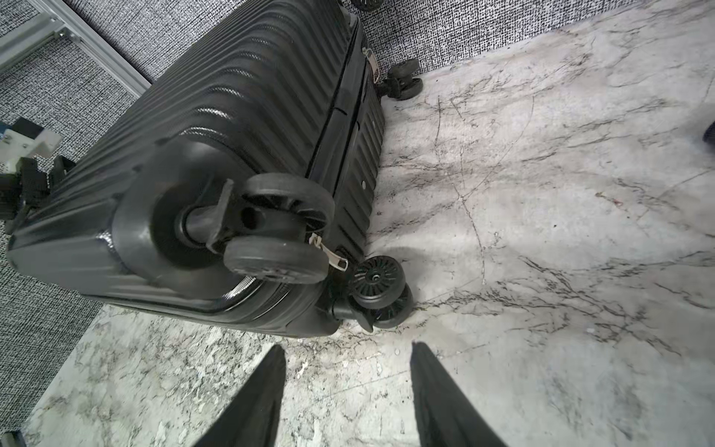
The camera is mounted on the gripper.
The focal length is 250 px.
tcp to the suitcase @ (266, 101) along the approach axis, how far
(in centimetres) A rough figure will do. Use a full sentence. Only counting the approach direction, the suitcase @ (266, 101) is forward of the fingertip plane by 13 cm.
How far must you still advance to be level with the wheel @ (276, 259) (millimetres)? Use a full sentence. Measured along the approach axis, the fingertips are short of the wheel @ (276, 259) by 25 mm.
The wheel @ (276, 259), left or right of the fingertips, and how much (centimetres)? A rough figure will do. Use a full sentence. To be in line with the wheel @ (276, 259), the fingertips should slide 3 cm to the left.
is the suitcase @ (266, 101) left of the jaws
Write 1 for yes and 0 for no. 1
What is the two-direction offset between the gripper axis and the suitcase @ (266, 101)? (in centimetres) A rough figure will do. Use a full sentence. The sideways and vertical offset from the gripper's axis to the suitcase @ (266, 101) is 6 cm to the left and 8 cm up.
